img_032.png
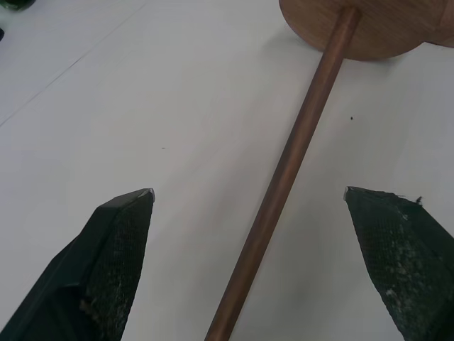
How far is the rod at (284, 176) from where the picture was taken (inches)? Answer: approximately 5.6 inches
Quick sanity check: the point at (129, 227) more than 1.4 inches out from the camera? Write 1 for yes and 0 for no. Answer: 1
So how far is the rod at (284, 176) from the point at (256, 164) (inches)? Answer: approximately 1.7 inches
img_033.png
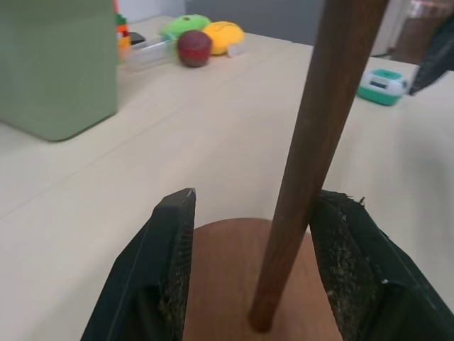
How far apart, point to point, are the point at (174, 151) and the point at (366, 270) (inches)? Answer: approximately 9.2 inches
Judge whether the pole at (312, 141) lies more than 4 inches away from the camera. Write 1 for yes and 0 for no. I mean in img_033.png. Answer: 0
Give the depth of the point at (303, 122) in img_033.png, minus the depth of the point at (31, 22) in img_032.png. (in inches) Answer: -10.1 inches
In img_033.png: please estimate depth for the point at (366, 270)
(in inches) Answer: approximately 2.4 inches
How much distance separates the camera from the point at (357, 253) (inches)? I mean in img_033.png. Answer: approximately 2.5 inches
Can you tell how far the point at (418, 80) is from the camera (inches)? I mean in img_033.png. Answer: approximately 5.4 inches
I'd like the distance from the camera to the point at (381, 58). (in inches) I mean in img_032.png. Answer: approximately 7.3 inches
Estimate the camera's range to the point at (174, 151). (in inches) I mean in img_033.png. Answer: approximately 10.8 inches
